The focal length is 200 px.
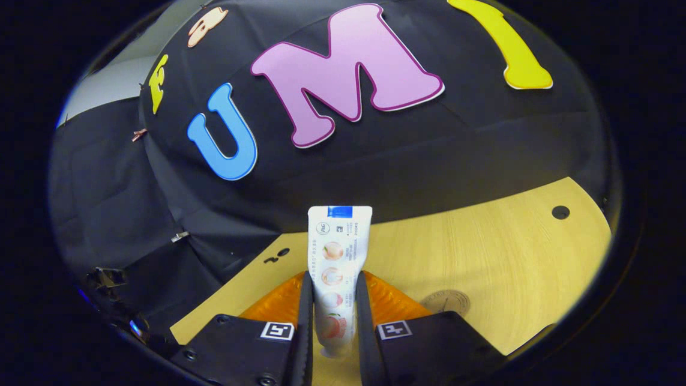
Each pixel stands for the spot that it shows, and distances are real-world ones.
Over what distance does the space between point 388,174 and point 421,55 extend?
0.318m

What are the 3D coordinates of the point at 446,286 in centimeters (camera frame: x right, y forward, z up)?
(17.9, 25.7, -17.9)

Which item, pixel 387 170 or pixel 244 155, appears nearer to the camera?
pixel 387 170

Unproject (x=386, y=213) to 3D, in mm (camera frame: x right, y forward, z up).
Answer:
(122, 523, -65)

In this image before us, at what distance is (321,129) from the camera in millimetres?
416

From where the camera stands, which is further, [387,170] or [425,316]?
[387,170]

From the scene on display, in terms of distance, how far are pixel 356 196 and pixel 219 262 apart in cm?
89.5

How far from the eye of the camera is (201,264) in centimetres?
77.1

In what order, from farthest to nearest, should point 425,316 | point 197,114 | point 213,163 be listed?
point 213,163 > point 197,114 > point 425,316

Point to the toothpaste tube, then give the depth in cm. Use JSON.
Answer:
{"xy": [336, 262], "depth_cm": 12.0}

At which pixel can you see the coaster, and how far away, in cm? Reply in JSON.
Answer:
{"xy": [446, 300], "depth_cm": 23.0}

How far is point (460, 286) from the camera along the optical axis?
24.0cm

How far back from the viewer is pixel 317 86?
35.4 centimetres

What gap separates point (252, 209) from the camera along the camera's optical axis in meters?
0.661

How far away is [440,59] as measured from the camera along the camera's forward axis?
9.86 inches

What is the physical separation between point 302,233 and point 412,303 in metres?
0.712

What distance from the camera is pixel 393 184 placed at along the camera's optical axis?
45.9 centimetres

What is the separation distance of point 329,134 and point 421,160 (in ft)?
0.718

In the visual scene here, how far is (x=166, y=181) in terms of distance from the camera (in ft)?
2.165
